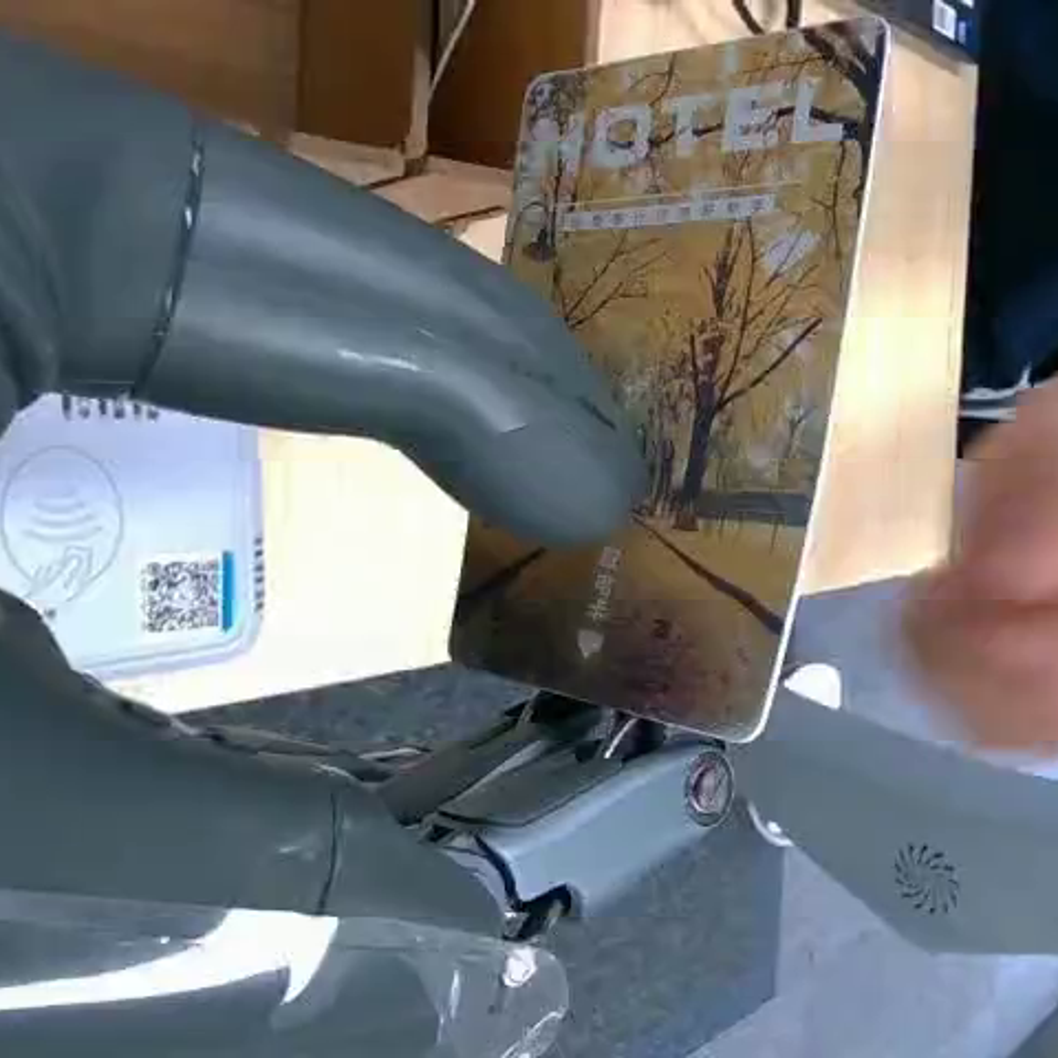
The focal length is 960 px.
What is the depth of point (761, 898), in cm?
187.4
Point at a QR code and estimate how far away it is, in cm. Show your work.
Pixel: (184, 585)
Opposite edges: (180, 561), (184, 632)
Span in pixels = √((184 - 180)² + (632 - 561)²) = 71 px
Physical span ≈ 1.9 cm
Distance from the camera = focal length · physical span / span in pixels = 960 · 1.9 / 71 = 25.7 cm
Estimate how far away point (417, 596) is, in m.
0.336
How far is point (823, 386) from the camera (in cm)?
11.0
